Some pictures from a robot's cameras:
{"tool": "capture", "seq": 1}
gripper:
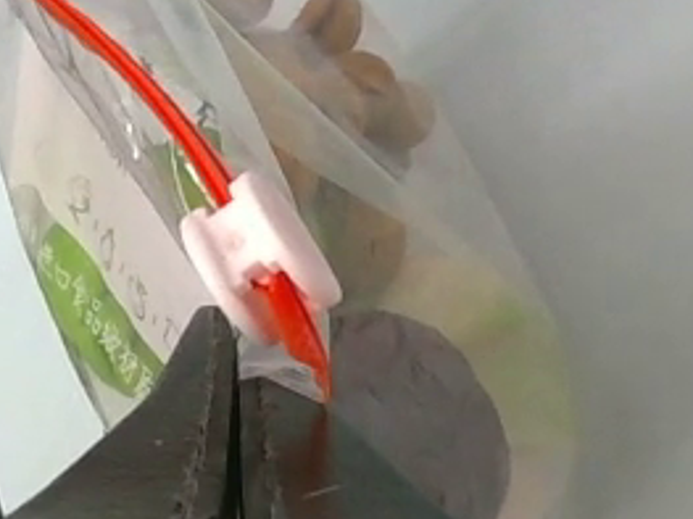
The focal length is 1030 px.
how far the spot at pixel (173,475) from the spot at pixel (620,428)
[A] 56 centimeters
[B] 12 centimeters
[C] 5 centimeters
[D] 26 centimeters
[D] 26 centimeters
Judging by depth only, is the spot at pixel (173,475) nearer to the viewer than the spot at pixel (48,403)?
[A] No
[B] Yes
[B] Yes
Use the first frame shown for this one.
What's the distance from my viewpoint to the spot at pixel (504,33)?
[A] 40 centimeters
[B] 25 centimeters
[A] 40 centimeters
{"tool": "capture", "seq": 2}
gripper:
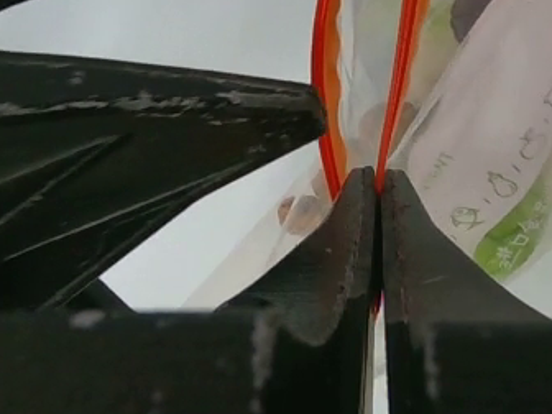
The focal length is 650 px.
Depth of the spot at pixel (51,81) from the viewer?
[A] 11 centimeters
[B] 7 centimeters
[A] 11 centimeters
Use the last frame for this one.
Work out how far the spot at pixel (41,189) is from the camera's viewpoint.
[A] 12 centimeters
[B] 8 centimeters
[A] 12 centimeters
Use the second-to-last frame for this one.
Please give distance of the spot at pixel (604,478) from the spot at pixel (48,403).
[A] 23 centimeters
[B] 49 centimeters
[A] 23 centimeters
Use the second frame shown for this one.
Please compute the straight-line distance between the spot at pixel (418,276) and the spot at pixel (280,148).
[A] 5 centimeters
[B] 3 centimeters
[A] 5 centimeters
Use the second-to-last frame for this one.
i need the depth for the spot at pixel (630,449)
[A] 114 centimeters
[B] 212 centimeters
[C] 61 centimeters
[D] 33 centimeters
[D] 33 centimeters
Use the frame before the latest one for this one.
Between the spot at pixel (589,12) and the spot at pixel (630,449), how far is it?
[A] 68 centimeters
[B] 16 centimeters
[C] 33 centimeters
[B] 16 centimeters
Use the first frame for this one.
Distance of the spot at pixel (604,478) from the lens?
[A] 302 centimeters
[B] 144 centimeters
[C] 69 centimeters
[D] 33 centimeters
[D] 33 centimeters
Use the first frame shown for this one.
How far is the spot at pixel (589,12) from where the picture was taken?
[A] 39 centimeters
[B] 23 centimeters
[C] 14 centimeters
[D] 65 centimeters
[A] 39 centimeters
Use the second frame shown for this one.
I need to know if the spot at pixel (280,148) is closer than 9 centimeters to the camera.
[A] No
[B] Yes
[A] No
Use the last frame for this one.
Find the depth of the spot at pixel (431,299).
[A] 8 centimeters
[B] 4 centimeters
[A] 8 centimeters
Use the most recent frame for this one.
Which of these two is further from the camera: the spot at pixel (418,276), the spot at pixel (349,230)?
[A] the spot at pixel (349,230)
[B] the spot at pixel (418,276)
[A] the spot at pixel (349,230)
